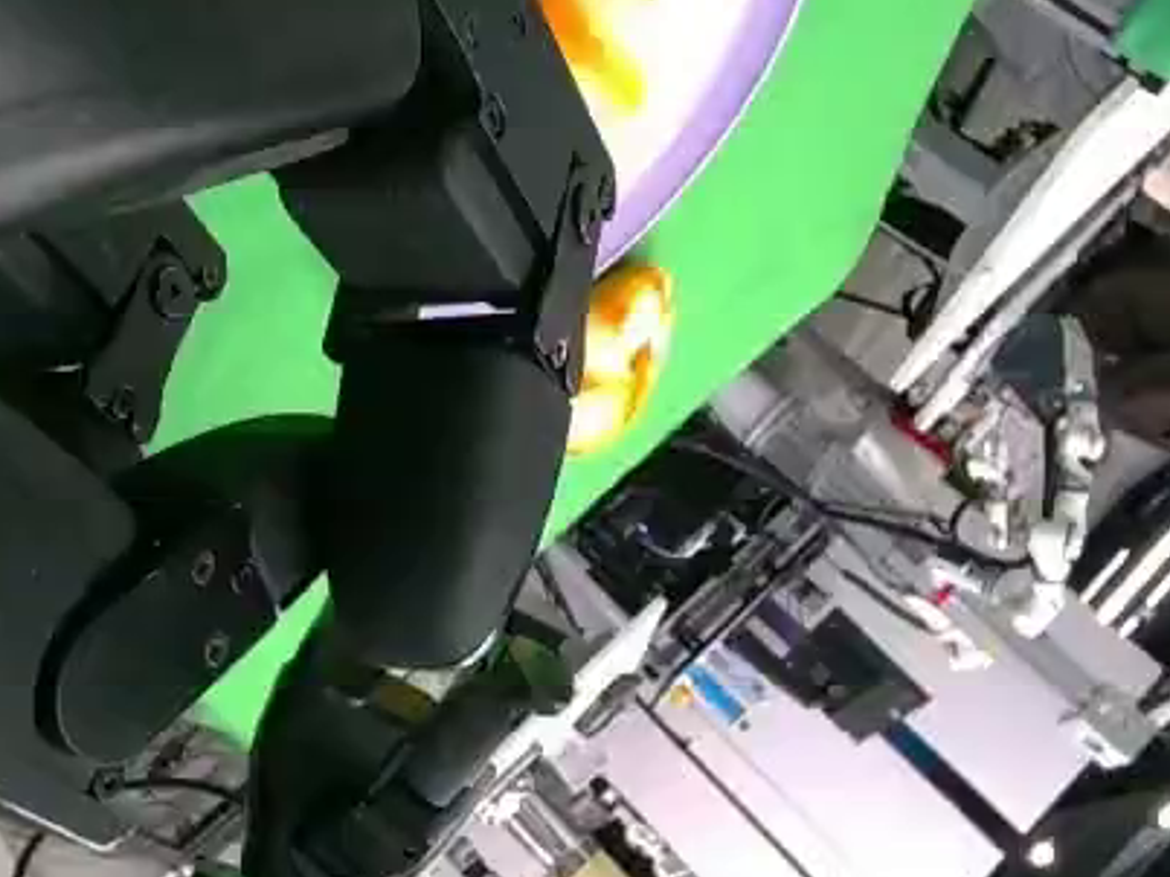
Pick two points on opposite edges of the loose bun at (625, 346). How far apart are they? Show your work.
Actual size ≈ 9.5 cm
Edges: (611, 445), (638, 261)
Size in pixels = sqrt((638 - 611)^2 + (445 - 261)^2) = 186 px
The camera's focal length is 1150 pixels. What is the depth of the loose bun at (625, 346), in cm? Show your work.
Distance = focal length * actual size / size in pixels = 1150 * 9.5 / 186 = 58.7 cm
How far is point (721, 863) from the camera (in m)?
4.494
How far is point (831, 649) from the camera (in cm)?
442.8
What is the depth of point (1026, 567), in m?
3.525
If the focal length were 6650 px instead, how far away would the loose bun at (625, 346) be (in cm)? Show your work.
Distance = focal length * actual size / size in pixels = 6650 * 9.5 / 186 = 339.7 cm
